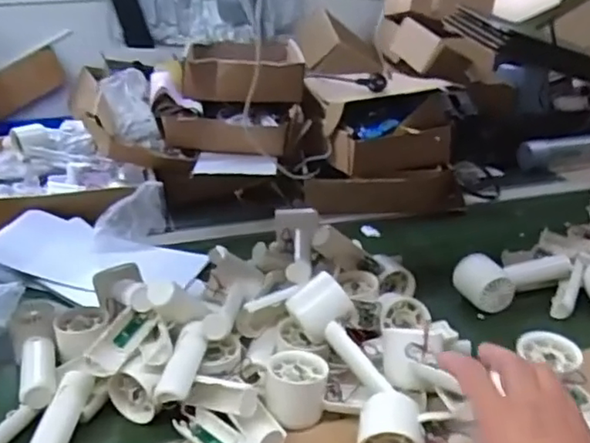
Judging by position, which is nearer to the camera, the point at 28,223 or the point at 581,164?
the point at 28,223

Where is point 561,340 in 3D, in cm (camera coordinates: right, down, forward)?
(26.1, 11.7, 60.4)

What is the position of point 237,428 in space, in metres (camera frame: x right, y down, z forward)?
(-0.052, 0.189, 0.562)

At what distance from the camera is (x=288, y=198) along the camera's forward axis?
40.72 inches

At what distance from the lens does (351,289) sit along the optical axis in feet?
2.423

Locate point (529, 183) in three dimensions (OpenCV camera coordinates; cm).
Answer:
(44.8, -7.3, 117.7)

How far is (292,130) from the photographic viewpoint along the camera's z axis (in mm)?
1037

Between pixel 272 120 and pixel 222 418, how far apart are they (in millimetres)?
592

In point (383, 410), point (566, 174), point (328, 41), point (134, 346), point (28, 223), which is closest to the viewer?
point (383, 410)

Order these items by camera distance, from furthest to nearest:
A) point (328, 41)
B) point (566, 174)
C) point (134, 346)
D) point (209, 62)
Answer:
1. point (328, 41)
2. point (566, 174)
3. point (209, 62)
4. point (134, 346)

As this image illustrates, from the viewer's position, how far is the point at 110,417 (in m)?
0.609

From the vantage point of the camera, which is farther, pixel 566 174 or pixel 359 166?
pixel 566 174

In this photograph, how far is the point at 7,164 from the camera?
106.0 centimetres

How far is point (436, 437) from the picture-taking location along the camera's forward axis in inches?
20.50

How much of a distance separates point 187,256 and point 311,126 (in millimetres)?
347

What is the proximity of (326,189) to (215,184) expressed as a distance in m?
0.196

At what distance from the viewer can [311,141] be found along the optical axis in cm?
108.7

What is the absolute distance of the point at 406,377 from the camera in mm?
581

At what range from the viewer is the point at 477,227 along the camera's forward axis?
988 mm

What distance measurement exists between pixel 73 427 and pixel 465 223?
66.7 cm

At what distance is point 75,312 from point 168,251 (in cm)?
22.4

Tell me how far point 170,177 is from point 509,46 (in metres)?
0.697

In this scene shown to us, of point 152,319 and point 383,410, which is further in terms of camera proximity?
point 152,319
